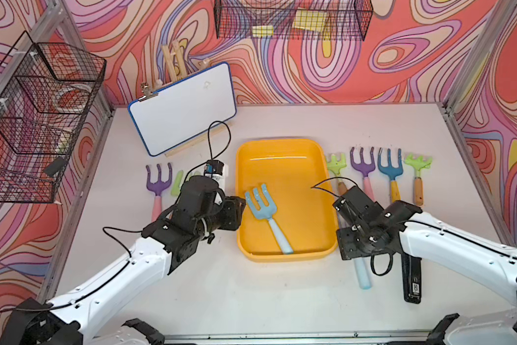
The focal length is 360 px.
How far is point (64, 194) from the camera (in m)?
1.017
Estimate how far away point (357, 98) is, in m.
1.250
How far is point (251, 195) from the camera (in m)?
0.988
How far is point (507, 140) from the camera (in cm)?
98.1
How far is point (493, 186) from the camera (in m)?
1.058
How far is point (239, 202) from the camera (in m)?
0.778
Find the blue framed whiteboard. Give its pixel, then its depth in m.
(170, 116), 0.933 m
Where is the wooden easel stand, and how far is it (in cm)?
(173, 65), 92.8 cm
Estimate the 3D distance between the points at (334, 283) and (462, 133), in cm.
71.2
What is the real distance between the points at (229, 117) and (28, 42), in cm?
55.7
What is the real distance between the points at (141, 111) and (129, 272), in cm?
48.9
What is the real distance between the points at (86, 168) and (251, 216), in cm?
56.0
